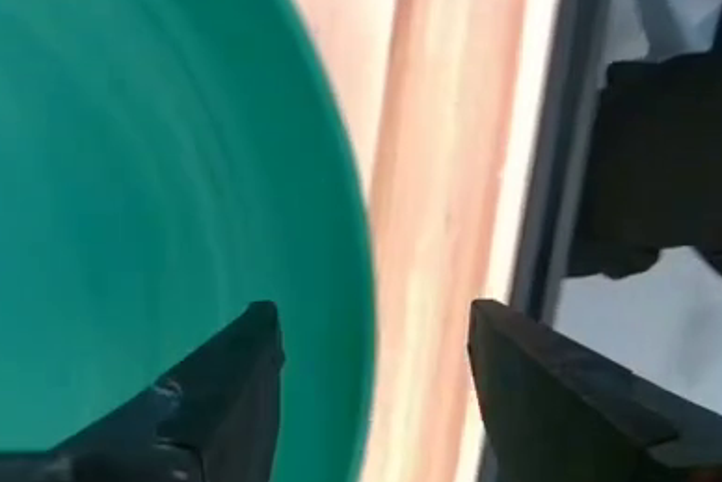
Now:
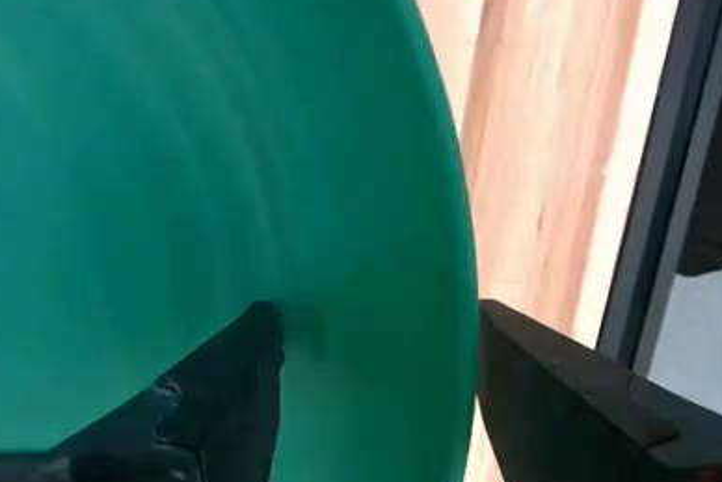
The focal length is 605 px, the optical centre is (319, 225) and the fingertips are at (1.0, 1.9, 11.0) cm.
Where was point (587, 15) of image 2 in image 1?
[476, 45]
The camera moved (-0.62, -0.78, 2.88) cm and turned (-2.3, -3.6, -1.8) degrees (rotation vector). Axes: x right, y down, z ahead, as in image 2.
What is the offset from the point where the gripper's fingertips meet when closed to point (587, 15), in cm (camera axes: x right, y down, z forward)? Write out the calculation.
Same point in image 1: (476, 45)
Lens distortion: small
With the camera's turn undone = (476, 45) rotated by (2.3, 3.6, 1.8) degrees = (526, 20)
Shift in x = 526 − 587 = -61 px
Pixels from centre = 526 − 319 = 207 px
Depth = (focal length × move right − pixels from centre × move ahead) ÷ shift = (605 × (-0.62) − 207 × 2.88) ÷ (-61) = (-375.1 − 596.16) ÷ (-61) = -971.26 ÷ (-61) = 15.9 cm
Right of the camera = (x − centre x) × depth ÷ focal length = (587 − 319) × 15.9 ÷ 605 = 7.0 cm
Down from the camera = (y − centre y) × depth ÷ focal length = (15 − 225) × 15.9 ÷ 605 = -5.5 cm
Offset = (right, down, depth) − fingertips = (7.0, -5.5, 15.9) − (1.0, 1.9, 11.0) = (6.0, -7.4, 4.9) cm
Between the fingers? no
